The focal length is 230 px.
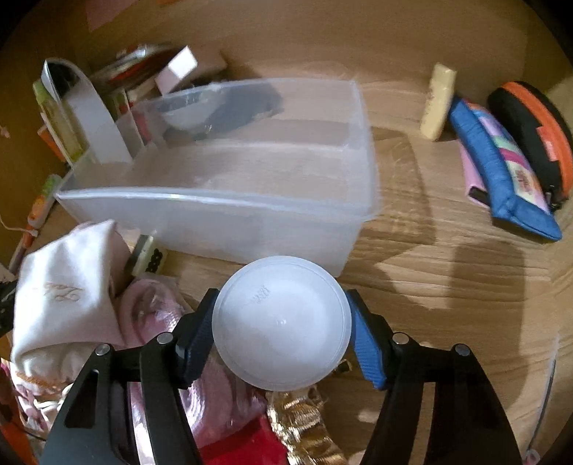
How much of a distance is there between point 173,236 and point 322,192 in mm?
124

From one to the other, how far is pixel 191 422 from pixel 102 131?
0.35 metres

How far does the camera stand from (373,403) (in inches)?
3.75

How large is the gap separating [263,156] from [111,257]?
174 millimetres

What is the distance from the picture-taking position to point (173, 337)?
2.79 inches

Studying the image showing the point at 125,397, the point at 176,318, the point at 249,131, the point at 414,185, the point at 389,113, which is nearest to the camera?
the point at 125,397

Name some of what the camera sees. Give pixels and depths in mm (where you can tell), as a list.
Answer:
- round white jar (282, 324): 92 mm
- blue pencil case (505, 185)
- white pouch (65, 287)
- cream tube (437, 101): 185 mm
- clear plastic bin (230, 199)
- orange-black case (534, 134)

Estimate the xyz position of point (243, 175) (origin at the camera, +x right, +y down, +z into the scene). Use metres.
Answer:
(-0.042, -0.056, 0.211)

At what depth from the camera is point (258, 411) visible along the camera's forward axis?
8.2 centimetres

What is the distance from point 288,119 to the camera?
213 mm

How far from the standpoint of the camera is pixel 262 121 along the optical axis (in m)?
0.22

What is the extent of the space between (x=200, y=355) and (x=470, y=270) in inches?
7.48

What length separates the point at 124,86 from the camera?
18.0 centimetres

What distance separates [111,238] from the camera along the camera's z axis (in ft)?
0.32

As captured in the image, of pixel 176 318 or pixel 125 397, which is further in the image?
pixel 176 318

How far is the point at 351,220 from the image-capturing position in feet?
0.28

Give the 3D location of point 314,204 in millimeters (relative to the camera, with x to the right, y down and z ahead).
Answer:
(11, -11, 86)

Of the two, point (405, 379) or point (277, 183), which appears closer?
point (405, 379)
